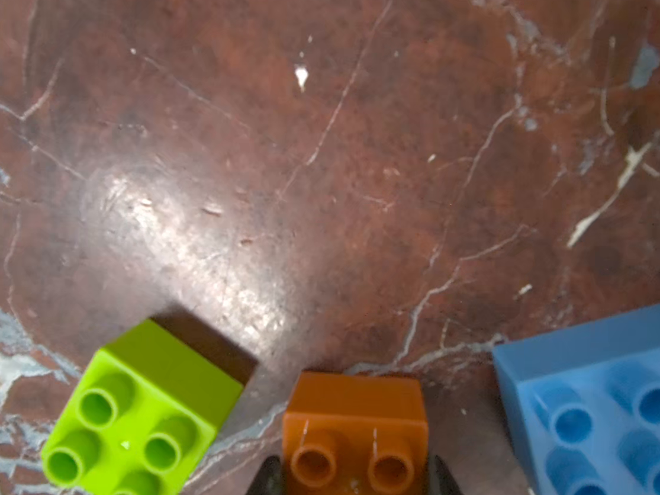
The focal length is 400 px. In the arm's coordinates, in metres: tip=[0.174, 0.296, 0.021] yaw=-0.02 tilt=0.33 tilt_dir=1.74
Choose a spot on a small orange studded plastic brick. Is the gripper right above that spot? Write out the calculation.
Small orange studded plastic brick: at (354, 421)
Spot straight below the gripper: (352, 472)
Gap right in the picture ~ 0.001 m
Gap up in the picture ~ 0.016 m
Picture right, in the arm's axes = (cos(yaw), sin(yaw)) = (cos(-0.02), sin(-0.02)) = (1.000, -0.020)
Picture up, in the arm's axes = (-sin(yaw), cos(yaw)) = (0.020, 1.000)
Move = gap right * picture right + gap up * picture up = 0.001 * (1.000, -0.020) + 0.016 * (0.020, 1.000) = (0.001, 0.016) m
Goal = tip + move = (0.174, 0.296) + (0.001, 0.016) = (0.175, 0.312) m
Distance to move = sqrt(0.001**2 + 0.016**2) = 0.016 m
Lined up (within 0.02 m)? 0.016 < 0.02, so yes
